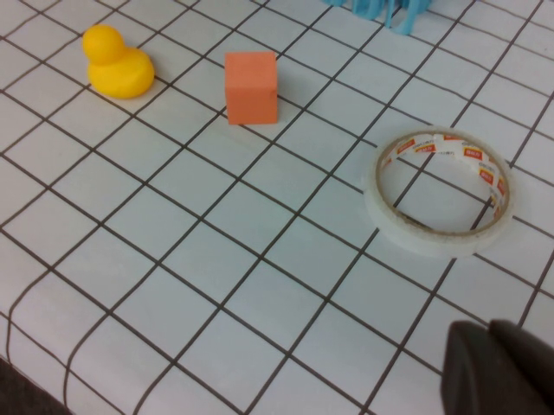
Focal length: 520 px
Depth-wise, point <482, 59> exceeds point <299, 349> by 13.5 centimetres.
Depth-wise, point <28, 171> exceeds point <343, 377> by 7.2 centimetres.
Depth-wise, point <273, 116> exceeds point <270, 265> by 5.8 centimetres.
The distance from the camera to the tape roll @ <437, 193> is 36.1 centimetres.
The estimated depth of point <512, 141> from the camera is 38.8 centimetres.
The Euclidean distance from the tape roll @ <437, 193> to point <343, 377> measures 14.6 centimetres.
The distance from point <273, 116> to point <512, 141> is 17.7 centimetres.
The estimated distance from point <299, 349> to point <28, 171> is 22.2 centimetres.
